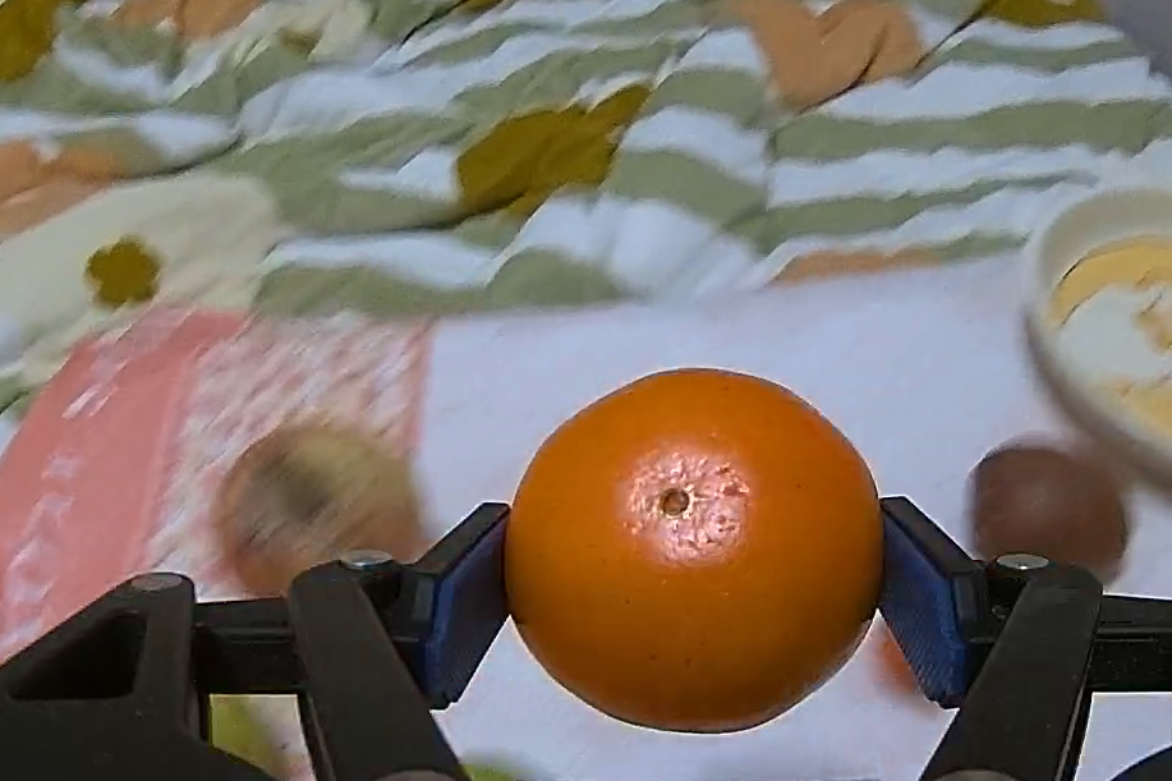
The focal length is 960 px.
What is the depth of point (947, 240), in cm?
71.0
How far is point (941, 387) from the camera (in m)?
0.391
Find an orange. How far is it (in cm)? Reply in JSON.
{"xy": [695, 531], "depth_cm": 12.5}
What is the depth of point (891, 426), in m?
0.375
